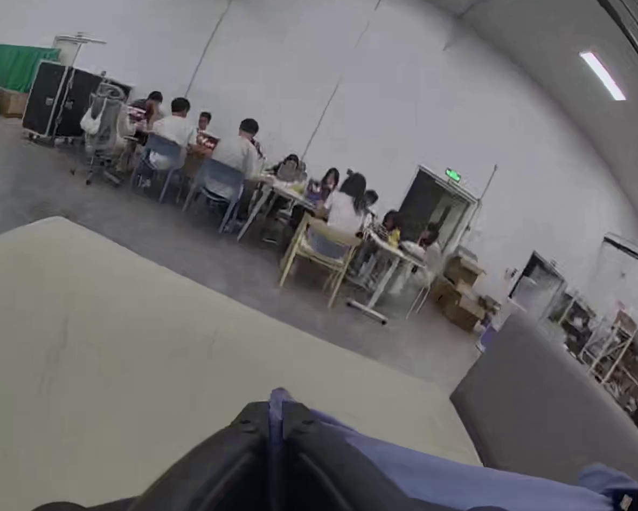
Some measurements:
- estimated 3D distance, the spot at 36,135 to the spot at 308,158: 4.8 m.
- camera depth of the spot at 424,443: 0.9 m.
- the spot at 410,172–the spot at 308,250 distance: 3.8 m.
